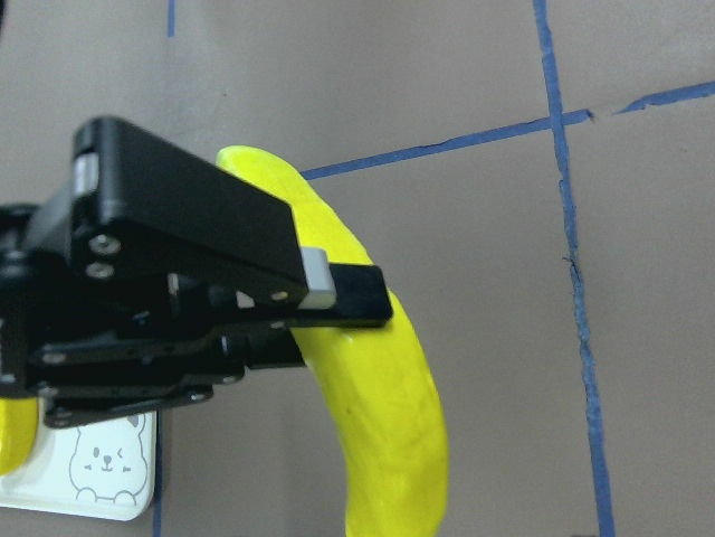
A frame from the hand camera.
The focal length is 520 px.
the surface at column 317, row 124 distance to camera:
50 centimetres
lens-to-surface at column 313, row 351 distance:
21 centimetres
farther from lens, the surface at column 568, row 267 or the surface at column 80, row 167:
the surface at column 568, row 267
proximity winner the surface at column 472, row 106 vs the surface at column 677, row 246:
the surface at column 677, row 246
